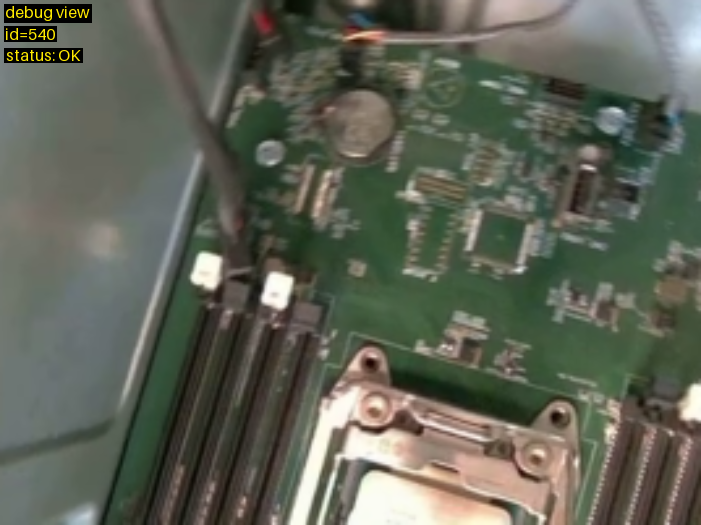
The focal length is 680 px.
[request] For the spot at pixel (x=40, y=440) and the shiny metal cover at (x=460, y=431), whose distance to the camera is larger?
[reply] The shiny metal cover at (x=460, y=431) is the farther one.
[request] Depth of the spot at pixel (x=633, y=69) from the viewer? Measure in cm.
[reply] The depth is 21.9 centimeters.
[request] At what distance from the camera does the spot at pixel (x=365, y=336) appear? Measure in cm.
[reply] 19.8 centimeters or so.
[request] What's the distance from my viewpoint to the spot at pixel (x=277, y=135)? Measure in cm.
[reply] It's 20.8 centimeters away.
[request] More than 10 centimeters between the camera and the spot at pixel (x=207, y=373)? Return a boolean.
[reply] True
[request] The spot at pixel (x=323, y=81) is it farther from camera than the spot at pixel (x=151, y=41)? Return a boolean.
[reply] True
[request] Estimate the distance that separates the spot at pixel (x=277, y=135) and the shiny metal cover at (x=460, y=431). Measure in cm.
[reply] ~10.2 centimeters
